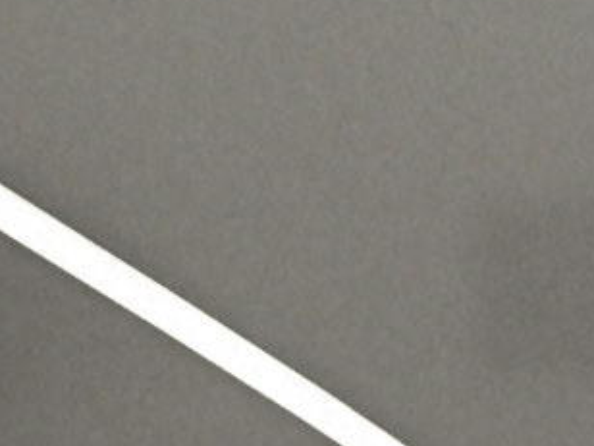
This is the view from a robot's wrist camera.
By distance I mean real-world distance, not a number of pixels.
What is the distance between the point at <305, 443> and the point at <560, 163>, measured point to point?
6.0 cm

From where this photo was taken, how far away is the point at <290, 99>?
12.9 cm

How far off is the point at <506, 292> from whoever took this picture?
14.0 cm

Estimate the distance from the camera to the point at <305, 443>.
15.0 cm

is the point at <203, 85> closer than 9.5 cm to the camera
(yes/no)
no

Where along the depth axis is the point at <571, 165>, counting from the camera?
13.3 cm

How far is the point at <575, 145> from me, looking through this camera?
13.2 cm

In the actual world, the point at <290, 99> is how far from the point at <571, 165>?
4.1 cm

